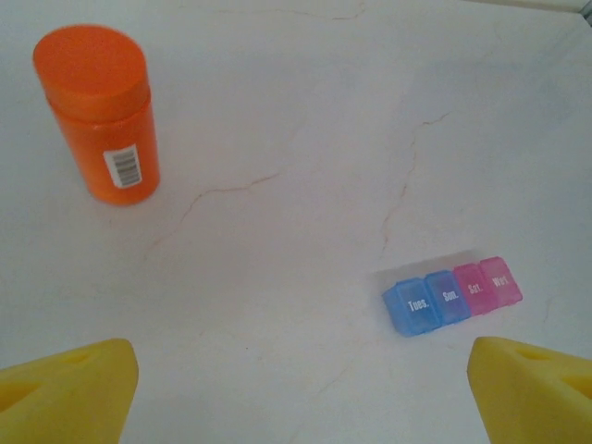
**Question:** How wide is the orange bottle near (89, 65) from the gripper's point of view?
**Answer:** roughly 4.9 cm

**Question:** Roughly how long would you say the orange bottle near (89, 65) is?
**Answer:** roughly 11.4 cm

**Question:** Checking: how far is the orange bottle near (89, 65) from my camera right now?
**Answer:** roughly 17.6 cm

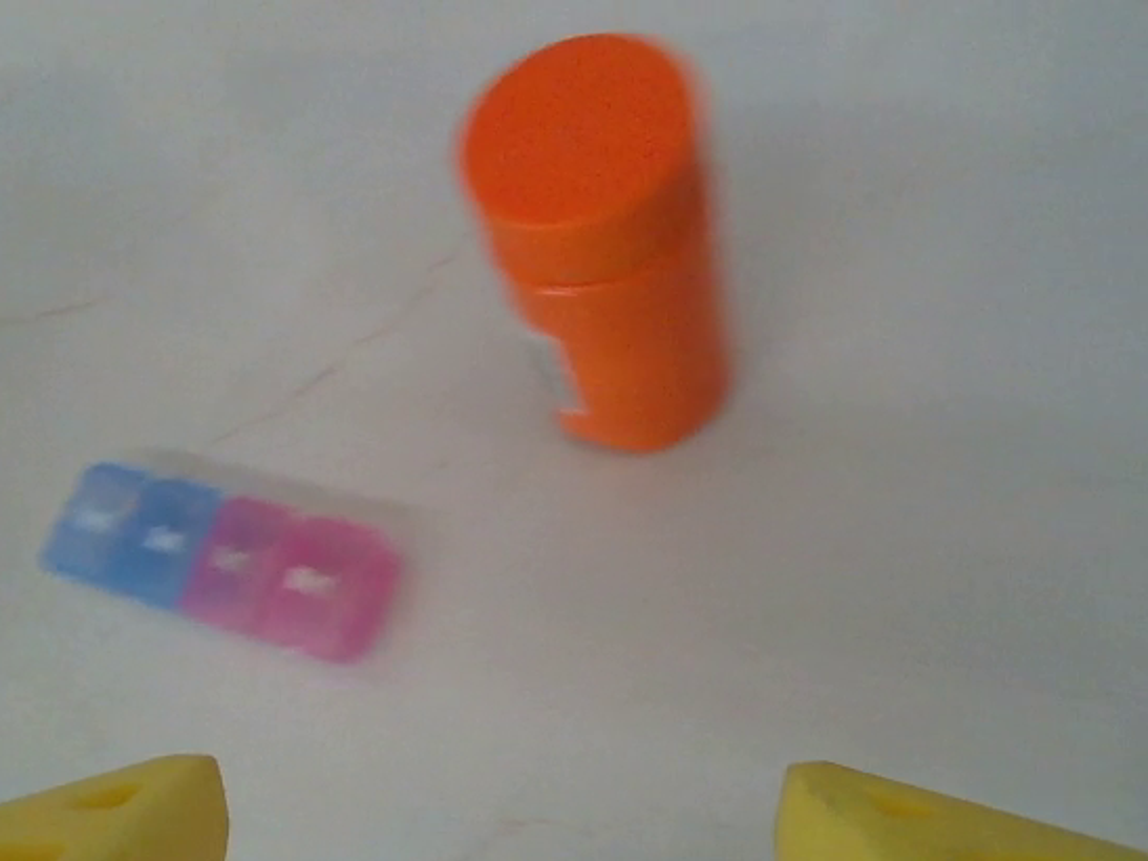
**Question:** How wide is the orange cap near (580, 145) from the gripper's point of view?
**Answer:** roughly 4.5 cm

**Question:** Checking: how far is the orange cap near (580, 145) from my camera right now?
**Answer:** roughly 16.1 cm

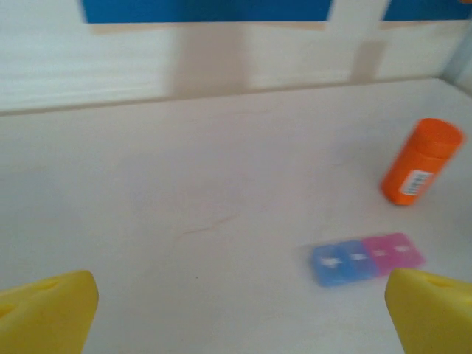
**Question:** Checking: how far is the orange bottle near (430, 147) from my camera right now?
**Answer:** roughly 31.3 cm

